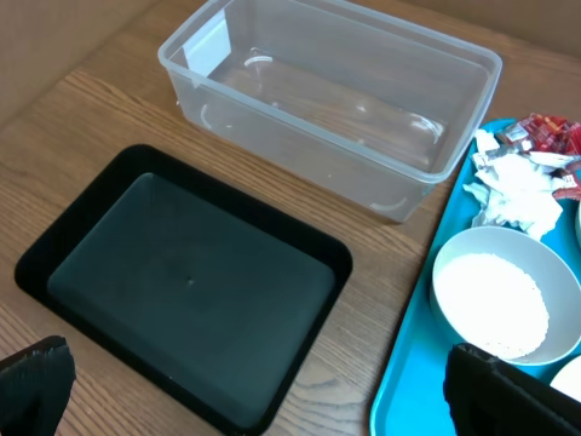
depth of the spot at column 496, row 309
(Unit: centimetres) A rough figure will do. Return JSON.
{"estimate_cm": 37}

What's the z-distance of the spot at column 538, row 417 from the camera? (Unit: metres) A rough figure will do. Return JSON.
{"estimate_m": 0.07}

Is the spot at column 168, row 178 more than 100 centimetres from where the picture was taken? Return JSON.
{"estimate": false}

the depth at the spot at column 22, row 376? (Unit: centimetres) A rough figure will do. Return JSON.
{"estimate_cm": 7}

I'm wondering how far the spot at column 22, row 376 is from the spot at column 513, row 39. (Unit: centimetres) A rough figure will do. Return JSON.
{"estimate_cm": 69}

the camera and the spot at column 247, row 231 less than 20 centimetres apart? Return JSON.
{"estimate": false}

